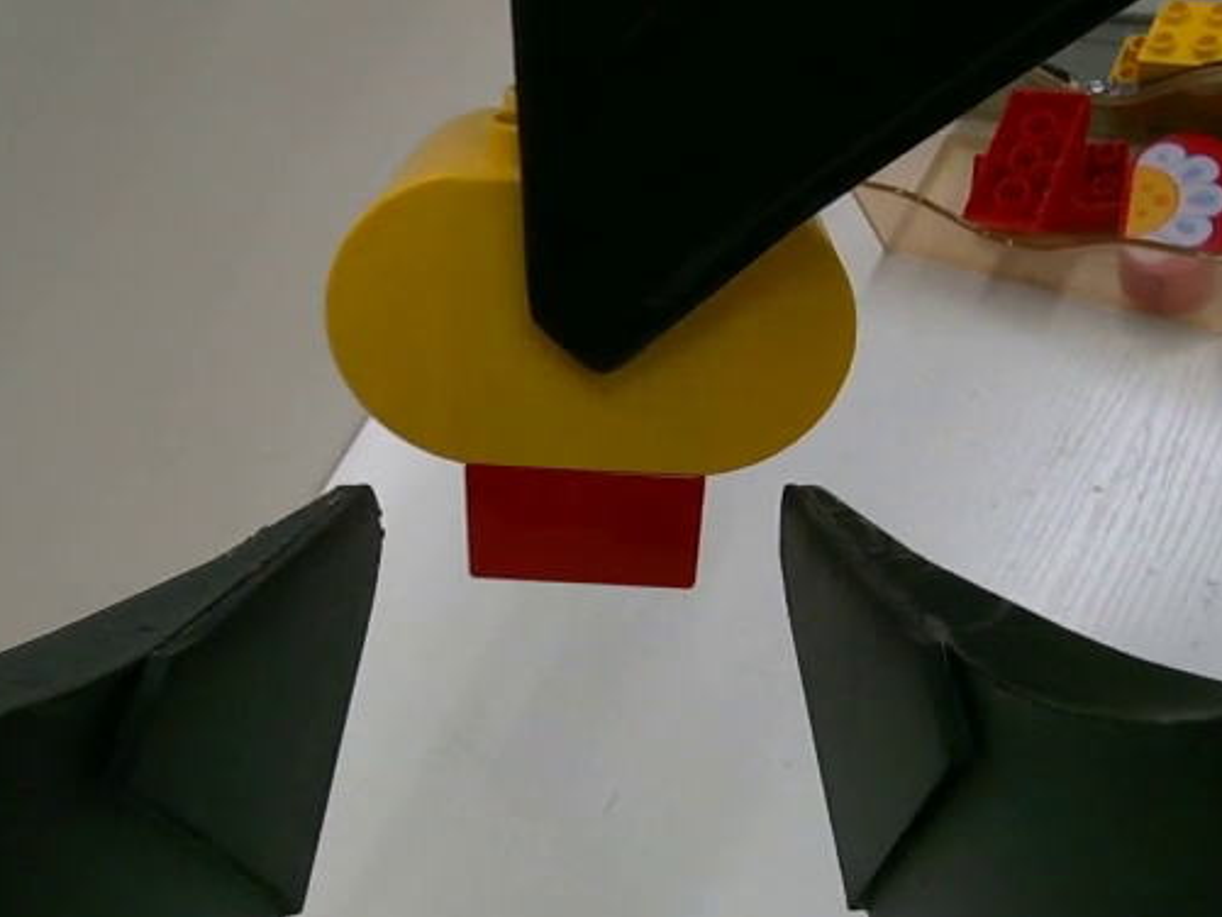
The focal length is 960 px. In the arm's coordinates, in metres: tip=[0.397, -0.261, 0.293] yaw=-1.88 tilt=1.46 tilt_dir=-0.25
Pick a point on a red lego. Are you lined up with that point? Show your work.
Red lego: at (584, 525)
Where the gripper would land if it went straight down: (572, 505)
Gap right in the picture ≈ 0.010 m
Gap up in the picture ≈ -0.011 m
Picture right, in the arm's axes = (cos(yaw), sin(yaw)) = (cos(-1.88), sin(-1.88)) = (-0.304, -0.953)
Picture up, in the arm's axes = (-sin(yaw), cos(yaw)) = (0.953, -0.304)
Move = gap right × picture right + gap up × picture up = 0.010 × (-0.304, -0.953) + (-0.011) × (0.953, -0.304) = (-0.014, -0.006) m
Goal = tip + move = (0.397, -0.261) + (-0.014, -0.006) = (0.383, -0.267) m
Length of the move = √((-0.014)² + (-0.006)²) = 0.015 m
Lined up (within 0.02 m)? 0.015 < 0.02, so yes
